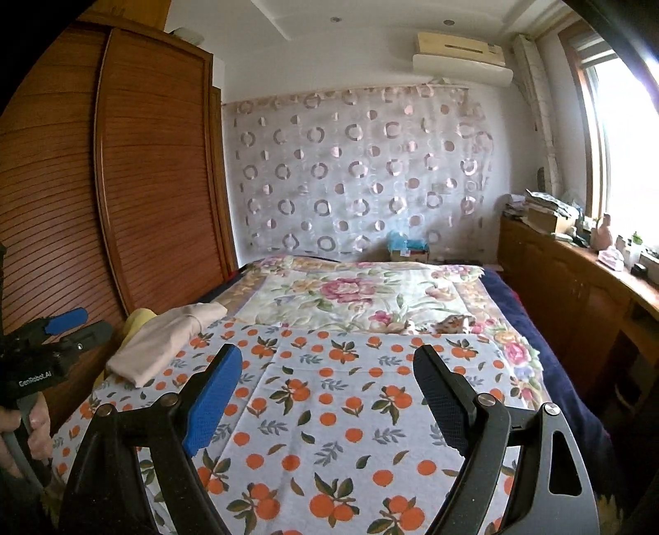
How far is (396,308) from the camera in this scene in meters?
1.019

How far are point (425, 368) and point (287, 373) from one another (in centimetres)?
32.9

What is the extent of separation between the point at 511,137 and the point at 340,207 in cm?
165.9

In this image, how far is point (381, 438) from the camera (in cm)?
27.3

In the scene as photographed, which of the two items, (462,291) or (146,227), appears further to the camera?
(462,291)

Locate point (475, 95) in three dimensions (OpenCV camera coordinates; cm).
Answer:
(119.5, -147.9, 140.5)

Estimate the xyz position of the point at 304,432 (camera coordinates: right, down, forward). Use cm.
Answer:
(-3.1, 20.2, 29.1)

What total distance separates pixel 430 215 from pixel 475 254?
539 millimetres

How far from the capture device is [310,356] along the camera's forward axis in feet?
1.420

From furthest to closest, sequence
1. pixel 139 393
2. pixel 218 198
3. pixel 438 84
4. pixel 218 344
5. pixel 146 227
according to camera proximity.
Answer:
pixel 438 84
pixel 218 198
pixel 146 227
pixel 218 344
pixel 139 393

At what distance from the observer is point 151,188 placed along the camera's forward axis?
2.461ft

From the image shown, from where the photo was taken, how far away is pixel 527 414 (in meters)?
0.062

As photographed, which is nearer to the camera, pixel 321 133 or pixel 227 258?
pixel 227 258

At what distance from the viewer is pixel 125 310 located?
65.8cm

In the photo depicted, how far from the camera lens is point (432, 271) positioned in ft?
4.350

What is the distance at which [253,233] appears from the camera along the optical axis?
2.224 meters

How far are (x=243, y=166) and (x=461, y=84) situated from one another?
6.506 ft
